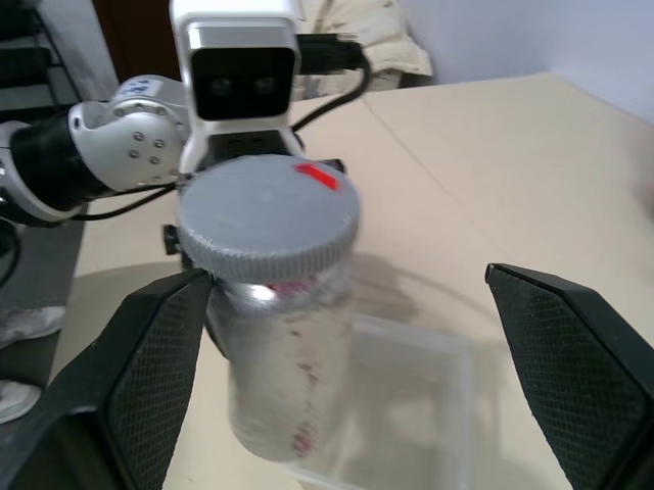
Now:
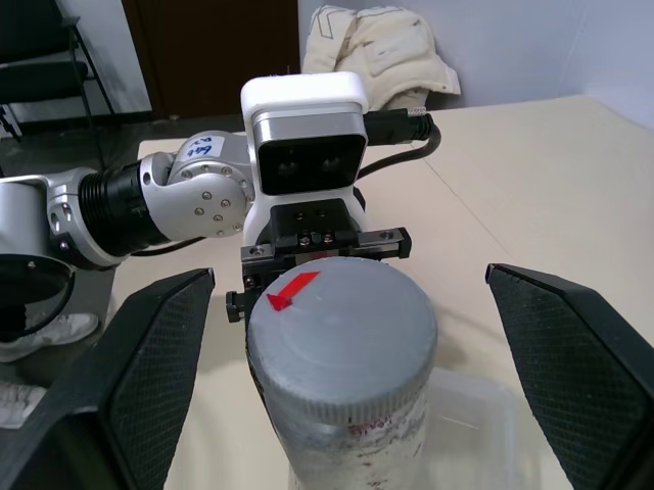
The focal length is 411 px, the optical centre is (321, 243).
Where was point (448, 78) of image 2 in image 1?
[420, 59]
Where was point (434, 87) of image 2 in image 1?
[407, 68]
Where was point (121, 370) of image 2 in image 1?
on the gripper
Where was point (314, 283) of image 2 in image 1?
moved
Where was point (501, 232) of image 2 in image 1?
[464, 198]
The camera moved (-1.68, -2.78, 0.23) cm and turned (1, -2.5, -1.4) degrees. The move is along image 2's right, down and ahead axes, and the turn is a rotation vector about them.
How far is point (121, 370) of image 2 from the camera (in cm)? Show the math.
Same point in image 1: it moves with the camera, so can't triangulate
Estimated depth ≈ 6.0 cm
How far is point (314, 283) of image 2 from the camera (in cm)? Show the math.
Same point in image 1: it moved, so can't triangulate
Estimated depth ≈ 10.0 cm
